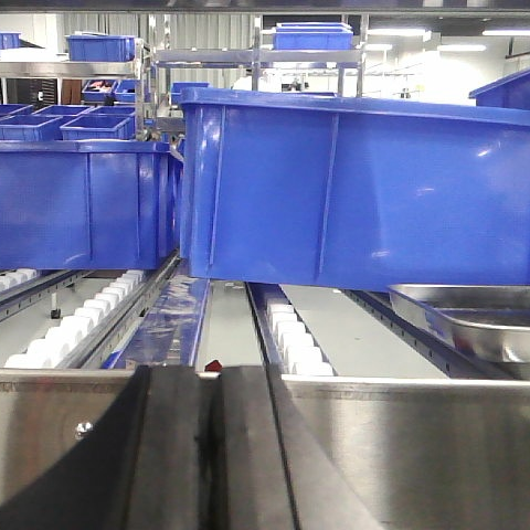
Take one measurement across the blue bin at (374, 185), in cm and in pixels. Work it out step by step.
Actual size ≈ 17.2 cm
Edge pixels: (368, 290), (379, 100)
Size in pixels = √((379 − 368)² + (290 − 100)²) = 190 px
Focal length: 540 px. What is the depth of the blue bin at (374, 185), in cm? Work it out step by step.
Distance = focal length × actual size / size in pixels = 540 × 17.2 / 190 = 48.9 cm
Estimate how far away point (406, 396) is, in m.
0.23
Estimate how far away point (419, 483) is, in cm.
23.0
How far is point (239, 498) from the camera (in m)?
0.07
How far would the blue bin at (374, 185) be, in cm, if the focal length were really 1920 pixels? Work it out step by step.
Distance = focal length × actual size / size in pixels = 1920 × 17.2 / 190 = 173.8 cm
